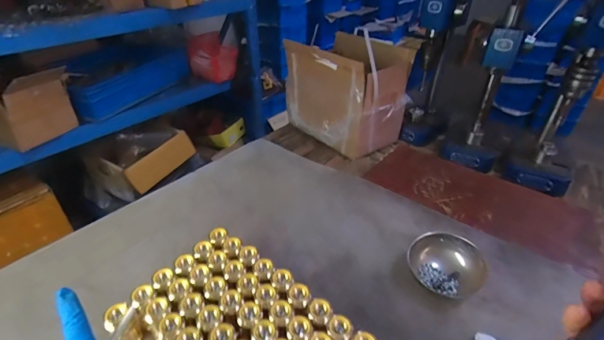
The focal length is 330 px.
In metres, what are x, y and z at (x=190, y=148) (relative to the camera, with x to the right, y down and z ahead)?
(-0.462, -0.088, 1.380)

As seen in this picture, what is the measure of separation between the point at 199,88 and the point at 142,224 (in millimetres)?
835

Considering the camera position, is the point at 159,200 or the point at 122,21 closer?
the point at 159,200

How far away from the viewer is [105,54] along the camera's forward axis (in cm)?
129.9

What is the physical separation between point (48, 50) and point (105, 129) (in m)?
0.347

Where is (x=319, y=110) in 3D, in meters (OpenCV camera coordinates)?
(0.044, -0.155, 0.862)

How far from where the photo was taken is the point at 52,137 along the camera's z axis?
0.953m

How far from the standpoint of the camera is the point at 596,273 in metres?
0.527

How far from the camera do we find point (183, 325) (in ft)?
1.342

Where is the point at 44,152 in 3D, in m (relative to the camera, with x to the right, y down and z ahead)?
(-0.763, -0.052, 0.983)

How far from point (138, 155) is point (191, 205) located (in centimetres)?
71.4

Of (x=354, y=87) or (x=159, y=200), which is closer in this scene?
(x=159, y=200)

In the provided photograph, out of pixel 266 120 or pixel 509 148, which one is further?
pixel 266 120

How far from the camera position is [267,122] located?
1.684 metres

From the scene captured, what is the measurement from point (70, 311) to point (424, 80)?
839mm

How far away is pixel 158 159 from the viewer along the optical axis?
1270 millimetres

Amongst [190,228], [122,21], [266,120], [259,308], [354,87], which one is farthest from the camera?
[266,120]

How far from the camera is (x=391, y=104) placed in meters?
0.812

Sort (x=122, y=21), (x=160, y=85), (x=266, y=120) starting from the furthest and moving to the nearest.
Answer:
(x=266, y=120), (x=160, y=85), (x=122, y=21)

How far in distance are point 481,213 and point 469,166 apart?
0.168 meters

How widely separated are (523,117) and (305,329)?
2195mm

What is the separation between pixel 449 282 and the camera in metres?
0.503

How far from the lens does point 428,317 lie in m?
0.459
